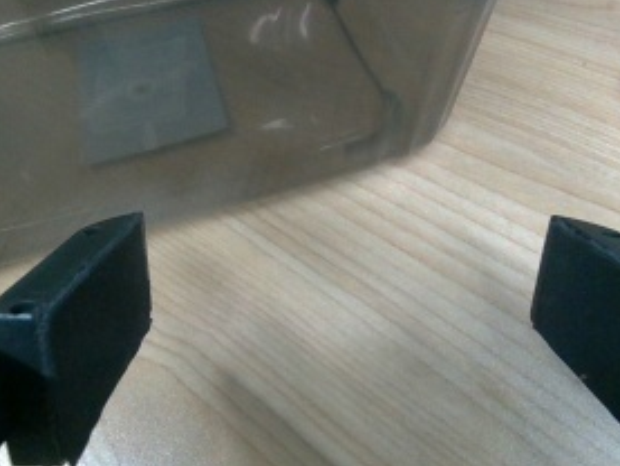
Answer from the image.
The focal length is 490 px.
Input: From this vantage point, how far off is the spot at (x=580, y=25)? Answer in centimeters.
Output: 19.1 cm
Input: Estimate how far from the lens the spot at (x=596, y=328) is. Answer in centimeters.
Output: 8.1 cm
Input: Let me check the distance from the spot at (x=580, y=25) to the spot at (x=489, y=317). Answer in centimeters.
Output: 13.5 cm
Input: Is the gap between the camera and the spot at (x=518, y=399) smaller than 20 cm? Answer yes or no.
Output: Yes
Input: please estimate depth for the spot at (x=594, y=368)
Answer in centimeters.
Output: 8.2 cm
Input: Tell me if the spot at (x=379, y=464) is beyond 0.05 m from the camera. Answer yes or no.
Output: Yes
